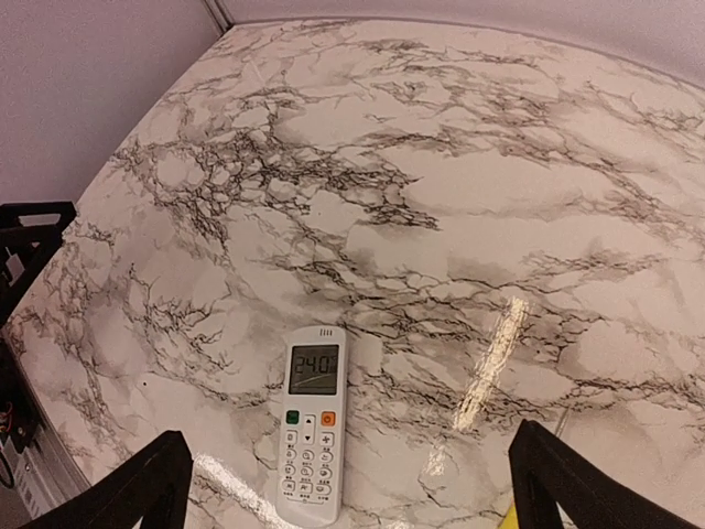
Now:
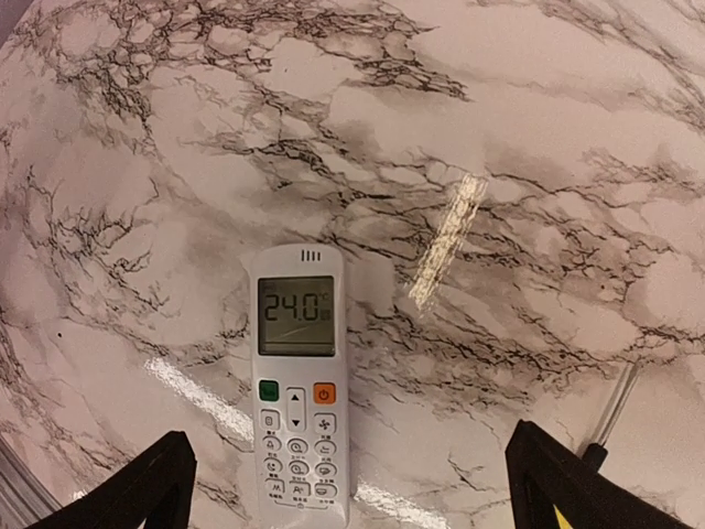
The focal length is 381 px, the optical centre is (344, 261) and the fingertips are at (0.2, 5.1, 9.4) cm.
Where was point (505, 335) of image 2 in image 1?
[459, 388]
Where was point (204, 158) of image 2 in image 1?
[263, 271]
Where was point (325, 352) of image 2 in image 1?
[330, 392]
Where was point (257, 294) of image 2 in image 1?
[291, 356]
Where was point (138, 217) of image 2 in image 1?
[215, 307]
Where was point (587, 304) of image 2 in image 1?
[525, 365]
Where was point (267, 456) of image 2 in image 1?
[286, 463]
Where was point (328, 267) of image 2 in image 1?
[336, 339]
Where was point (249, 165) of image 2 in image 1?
[293, 278]
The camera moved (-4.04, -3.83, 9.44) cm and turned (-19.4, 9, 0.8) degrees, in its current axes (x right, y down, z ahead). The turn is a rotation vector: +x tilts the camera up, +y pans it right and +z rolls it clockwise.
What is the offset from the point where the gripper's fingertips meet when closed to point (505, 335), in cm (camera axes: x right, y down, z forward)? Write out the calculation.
Match in image 1: (459, 388)
Lens distortion: small
Without the rotation = (459, 388) rotated by (19.4, -9, -0.8) degrees = (392, 251)
Disparity in x = 392 - 505 = -113 px
Pixels from centre = 392 - 344 = 48 px
Depth = (focal length · move right - pixels from centre · move ahead) / disparity = (381 · (-4.04) - 48 · 9.44) / (-113) = (-1539.24 - 453.12) / (-113) = -1992.36 / (-113) = 17.6 cm
Right of the camera ≈ 8.0 cm
Down from the camera ≈ 3.7 cm
From the fingertips = (right, down, depth) - fingertips = (8.0, 3.7, 17.6) - (0.2, 5.1, 9.4) = (7.8, -1.4, 8.2) cm
Would the fingertips close on that exact spot? no
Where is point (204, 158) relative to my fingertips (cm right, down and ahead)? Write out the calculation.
Match in image 1: (263, 271)
Lens distortion: too large to triangulate
Depth ≈ 21.2 cm
Right of the camera ≈ -8.4 cm
Down from the camera ≈ -6.2 cm
From the fingertips = (right, down, depth) - fingertips = (-8.4, -6.2, 21.2) - (0.2, 5.1, 9.4) = (-8.6, -11.3, 11.8) cm
Would the fingertips close on that exact spot? no
